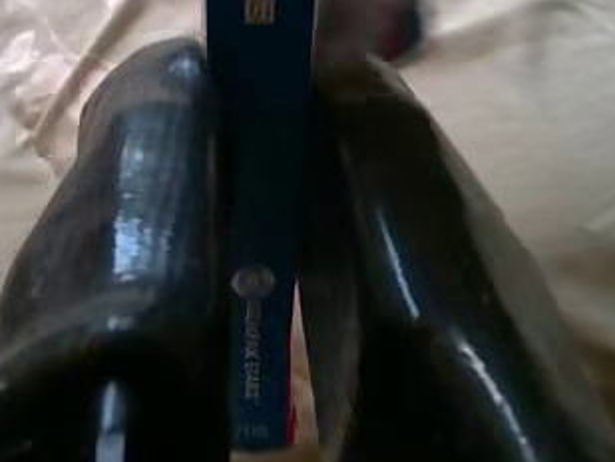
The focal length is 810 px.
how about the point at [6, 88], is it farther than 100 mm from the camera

yes

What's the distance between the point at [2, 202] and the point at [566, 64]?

about 259 mm

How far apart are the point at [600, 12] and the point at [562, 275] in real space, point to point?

about 132 mm

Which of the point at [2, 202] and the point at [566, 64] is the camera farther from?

the point at [566, 64]

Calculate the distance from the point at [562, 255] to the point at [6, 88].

about 250 mm

